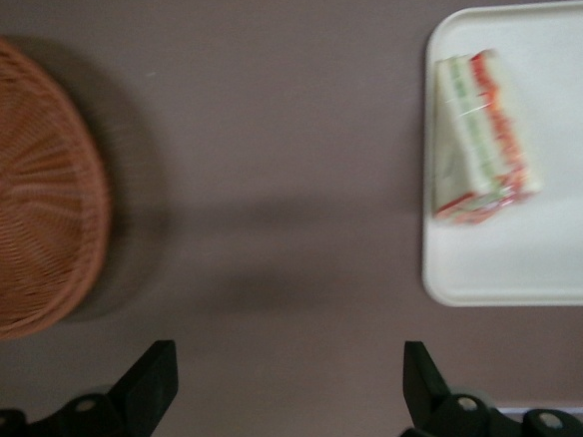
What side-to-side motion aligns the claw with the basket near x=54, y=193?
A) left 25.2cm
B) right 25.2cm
A)
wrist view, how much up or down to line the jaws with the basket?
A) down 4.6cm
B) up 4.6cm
B)
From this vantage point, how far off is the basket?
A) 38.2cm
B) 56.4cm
A)
